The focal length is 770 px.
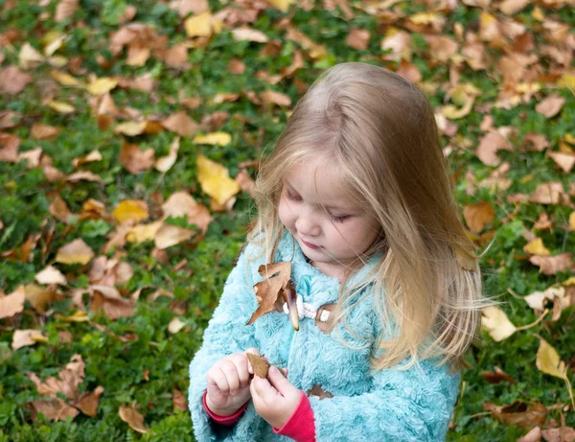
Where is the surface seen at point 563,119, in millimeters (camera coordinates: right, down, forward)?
(1359, -501, 3779)

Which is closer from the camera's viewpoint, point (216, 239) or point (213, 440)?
point (213, 440)

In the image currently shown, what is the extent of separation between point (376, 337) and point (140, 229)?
153cm

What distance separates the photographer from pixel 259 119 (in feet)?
12.4

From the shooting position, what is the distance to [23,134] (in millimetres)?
3633

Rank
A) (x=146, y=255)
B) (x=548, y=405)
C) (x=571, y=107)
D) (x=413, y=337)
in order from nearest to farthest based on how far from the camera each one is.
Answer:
(x=413, y=337) → (x=548, y=405) → (x=146, y=255) → (x=571, y=107)

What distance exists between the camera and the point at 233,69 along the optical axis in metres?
4.08

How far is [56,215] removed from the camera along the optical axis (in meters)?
3.24

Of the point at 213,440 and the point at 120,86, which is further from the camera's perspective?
the point at 120,86

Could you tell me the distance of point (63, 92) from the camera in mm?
3939

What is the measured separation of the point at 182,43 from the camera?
13.9 ft

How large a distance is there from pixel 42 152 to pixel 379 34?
6.72ft

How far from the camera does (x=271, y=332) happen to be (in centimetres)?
203

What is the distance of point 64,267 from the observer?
3084 millimetres

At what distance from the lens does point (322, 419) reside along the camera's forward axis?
1857 mm

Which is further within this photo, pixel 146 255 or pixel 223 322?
pixel 146 255

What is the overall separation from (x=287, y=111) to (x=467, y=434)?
6.33 ft

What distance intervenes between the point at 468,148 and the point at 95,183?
1.77 m

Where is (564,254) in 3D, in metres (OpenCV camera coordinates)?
(1.10, 0.13, 3.03)

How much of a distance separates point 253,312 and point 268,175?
40cm

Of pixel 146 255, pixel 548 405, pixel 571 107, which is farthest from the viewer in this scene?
pixel 571 107

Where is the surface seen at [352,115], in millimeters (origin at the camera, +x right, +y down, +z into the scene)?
(145, -236, 1713)

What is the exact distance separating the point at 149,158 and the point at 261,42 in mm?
1115
